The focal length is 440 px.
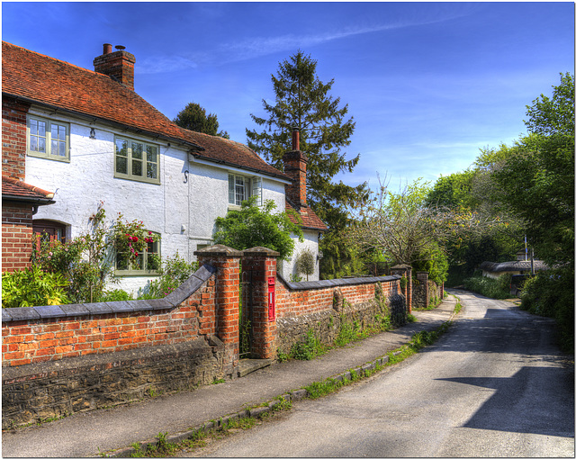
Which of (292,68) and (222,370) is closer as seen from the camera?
(222,370)

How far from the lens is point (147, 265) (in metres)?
14.3

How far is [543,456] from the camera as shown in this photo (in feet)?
15.3

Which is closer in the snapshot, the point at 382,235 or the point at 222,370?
the point at 222,370

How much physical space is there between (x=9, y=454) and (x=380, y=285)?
1162 cm

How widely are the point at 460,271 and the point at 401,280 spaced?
131ft

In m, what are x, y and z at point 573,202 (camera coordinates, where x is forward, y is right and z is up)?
(11.92, 7.68, 0.71)

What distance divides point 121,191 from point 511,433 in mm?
12029

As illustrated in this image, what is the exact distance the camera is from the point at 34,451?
4508 mm

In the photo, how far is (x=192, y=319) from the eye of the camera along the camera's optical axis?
23.5 feet

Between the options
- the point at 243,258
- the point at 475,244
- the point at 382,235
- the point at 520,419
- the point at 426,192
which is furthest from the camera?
the point at 475,244

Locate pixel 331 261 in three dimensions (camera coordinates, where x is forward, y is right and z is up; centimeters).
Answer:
(3241, 319, -233)

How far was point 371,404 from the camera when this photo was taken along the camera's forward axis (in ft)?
21.9

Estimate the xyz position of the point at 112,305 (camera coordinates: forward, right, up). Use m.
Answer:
(6.07, -2.41, -1.04)

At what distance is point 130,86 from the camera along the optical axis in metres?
17.0

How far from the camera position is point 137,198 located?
1420cm

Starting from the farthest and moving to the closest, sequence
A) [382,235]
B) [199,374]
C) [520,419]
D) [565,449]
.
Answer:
1. [382,235]
2. [199,374]
3. [520,419]
4. [565,449]

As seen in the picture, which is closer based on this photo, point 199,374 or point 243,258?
point 199,374

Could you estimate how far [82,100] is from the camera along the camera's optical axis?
43.7 ft

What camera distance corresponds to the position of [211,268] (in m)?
7.58

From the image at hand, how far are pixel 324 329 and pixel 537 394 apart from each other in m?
4.57

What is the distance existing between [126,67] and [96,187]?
6.47 metres

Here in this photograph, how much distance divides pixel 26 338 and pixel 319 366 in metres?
5.27
